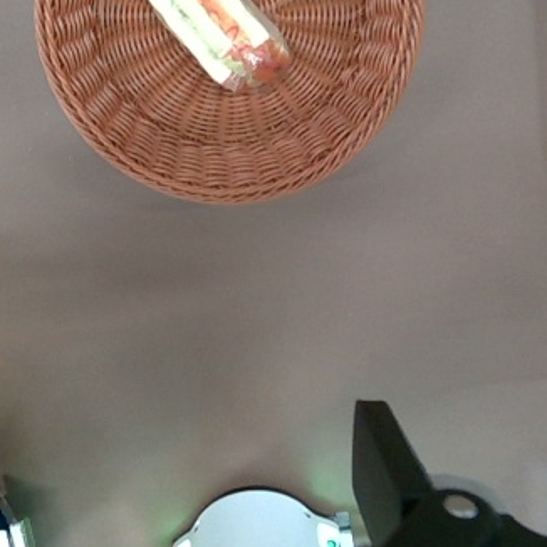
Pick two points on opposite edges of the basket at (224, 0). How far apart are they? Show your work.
Real span ≈ 28.7 cm
Edge pixels: (37, 0), (421, 0)
Span in pixels = 421 - 37 = 384 px
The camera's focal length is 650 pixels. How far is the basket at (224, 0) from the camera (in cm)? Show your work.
Distance = focal length × real span / span in pixels = 650 × 28.7 / 384 = 48.6 cm
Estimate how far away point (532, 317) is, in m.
0.638
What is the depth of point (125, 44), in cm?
53.9
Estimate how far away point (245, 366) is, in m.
0.659
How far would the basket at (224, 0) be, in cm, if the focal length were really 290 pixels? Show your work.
Distance = focal length × real span / span in pixels = 290 × 28.7 / 384 = 21.7 cm
